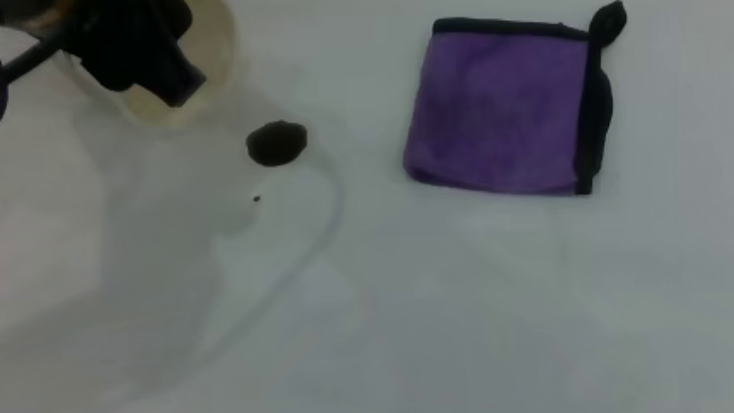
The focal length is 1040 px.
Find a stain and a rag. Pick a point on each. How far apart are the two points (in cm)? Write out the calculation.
Stain: pixel (279, 145), depth: about 60.8 cm
Rag: pixel (506, 110), depth: about 59.8 cm
Gap in the image plane: about 13.4 cm
Depth gap = 60.8 - 59.8 = 1.0 cm
Total distance = sqrt(gap in the image plane^2 + depth gap^2) = sqrt(13.4^2 + 1.0^2) = 13.4 cm
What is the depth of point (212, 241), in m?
0.58
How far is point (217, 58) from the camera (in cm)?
64.4
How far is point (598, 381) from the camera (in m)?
0.51
